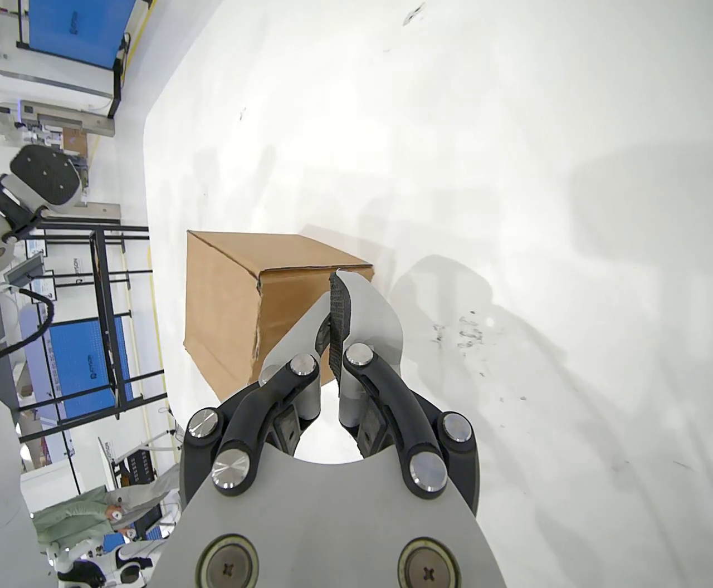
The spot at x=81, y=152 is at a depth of three hundred forty-four centimetres.
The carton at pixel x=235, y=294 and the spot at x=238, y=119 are twenty-two centimetres apart.
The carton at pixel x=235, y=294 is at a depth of twelve centimetres.
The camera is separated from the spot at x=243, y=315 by twelve centimetres.
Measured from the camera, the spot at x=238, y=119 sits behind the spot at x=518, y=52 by sixteen centimetres.
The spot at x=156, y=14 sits two hundred ten centimetres from the camera.
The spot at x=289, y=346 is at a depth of ten centimetres.
